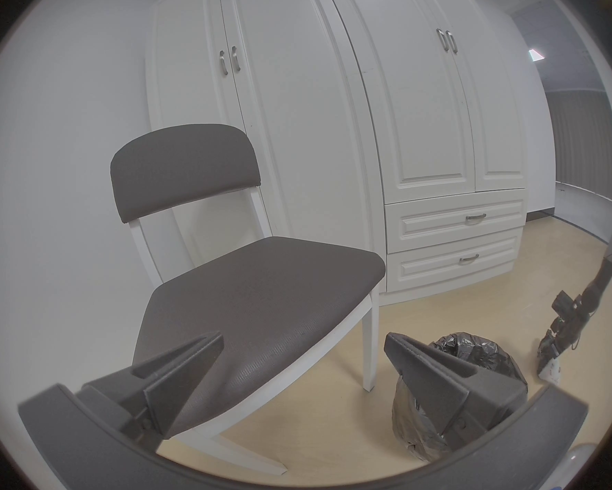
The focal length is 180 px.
* **shallower of the spot at pixel x=465, y=273 and the spot at pixel x=344, y=257:** The spot at pixel x=344, y=257
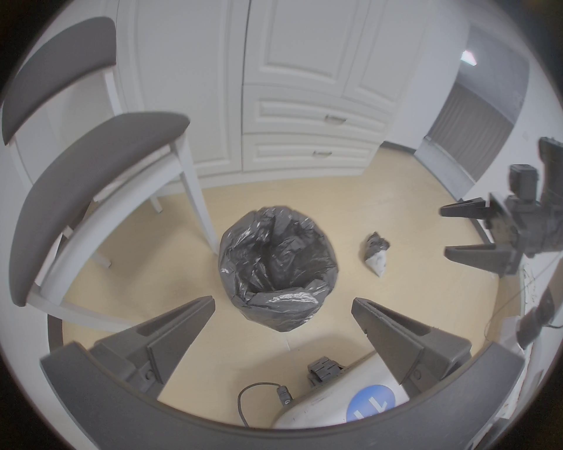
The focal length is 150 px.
* **shallower of the spot at pixel x=192, y=214 and the spot at pixel x=320, y=265:** The spot at pixel x=320, y=265
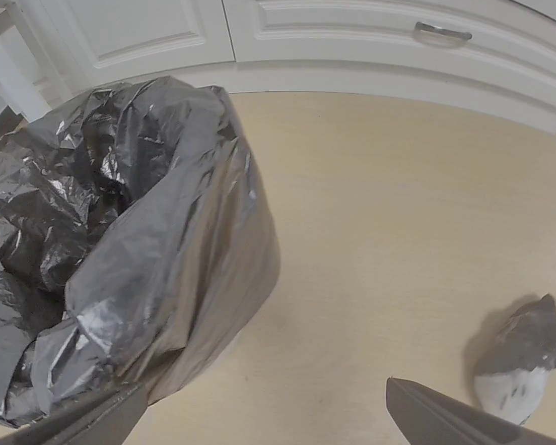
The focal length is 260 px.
* **shallower of the spot at pixel x=319, y=154 and the spot at pixel x=339, y=320:** The spot at pixel x=339, y=320
